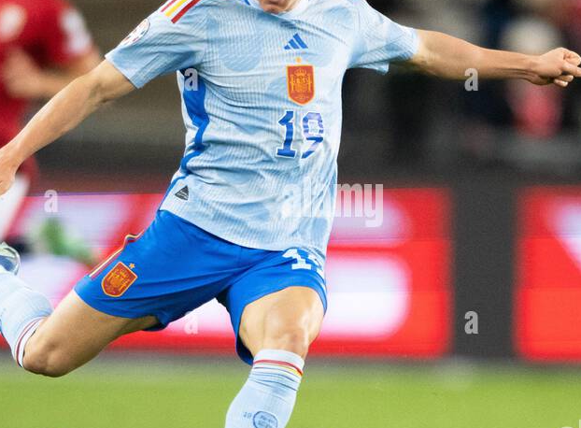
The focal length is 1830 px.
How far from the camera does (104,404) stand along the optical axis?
12215 mm

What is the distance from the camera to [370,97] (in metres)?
15.8

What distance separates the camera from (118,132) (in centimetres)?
1482

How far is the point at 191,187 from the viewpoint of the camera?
6.85m

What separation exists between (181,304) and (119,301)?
23 centimetres

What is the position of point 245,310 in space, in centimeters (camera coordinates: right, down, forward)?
(-17, 35, 669)

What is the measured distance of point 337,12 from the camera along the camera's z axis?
22.6 ft

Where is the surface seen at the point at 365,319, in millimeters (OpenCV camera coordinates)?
(578, 807, 14002)

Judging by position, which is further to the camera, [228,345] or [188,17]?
[228,345]

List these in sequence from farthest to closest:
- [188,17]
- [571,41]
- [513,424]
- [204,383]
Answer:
1. [571,41]
2. [204,383]
3. [513,424]
4. [188,17]

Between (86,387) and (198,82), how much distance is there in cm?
676

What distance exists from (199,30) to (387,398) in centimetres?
648

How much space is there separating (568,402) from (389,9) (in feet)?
14.4

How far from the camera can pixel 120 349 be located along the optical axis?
48.2 feet

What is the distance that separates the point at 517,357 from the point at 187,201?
761cm

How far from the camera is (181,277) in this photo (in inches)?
267

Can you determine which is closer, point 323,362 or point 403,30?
point 403,30

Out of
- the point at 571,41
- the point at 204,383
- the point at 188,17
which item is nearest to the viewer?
the point at 188,17

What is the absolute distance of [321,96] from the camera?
6.79 m

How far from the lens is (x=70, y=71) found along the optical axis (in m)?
10.1

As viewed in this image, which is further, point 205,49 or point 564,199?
point 564,199

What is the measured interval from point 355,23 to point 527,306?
7.38 metres

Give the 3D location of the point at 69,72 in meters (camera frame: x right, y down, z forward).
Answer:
(-1.21, -0.78, 10.08)
